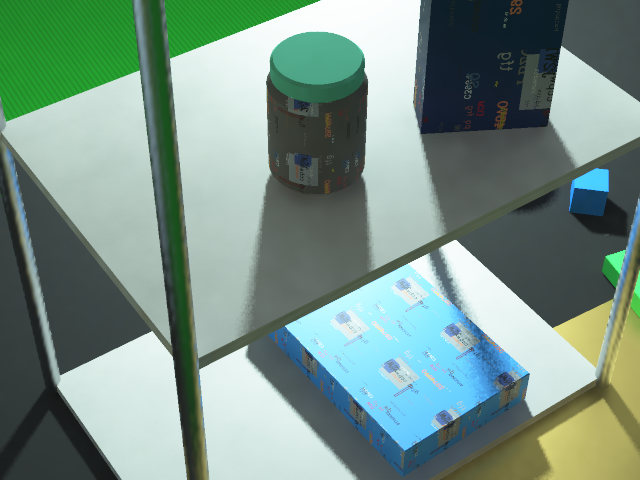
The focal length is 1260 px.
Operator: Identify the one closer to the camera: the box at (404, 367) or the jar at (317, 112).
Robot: The jar sits closer.
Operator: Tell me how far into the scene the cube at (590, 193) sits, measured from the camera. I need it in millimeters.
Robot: Looks like 1285 millimetres.
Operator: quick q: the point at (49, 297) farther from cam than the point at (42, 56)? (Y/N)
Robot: N
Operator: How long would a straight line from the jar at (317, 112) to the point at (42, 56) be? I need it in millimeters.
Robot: ~2022 millimetres
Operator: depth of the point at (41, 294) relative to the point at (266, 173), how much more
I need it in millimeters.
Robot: 159 millimetres behind.
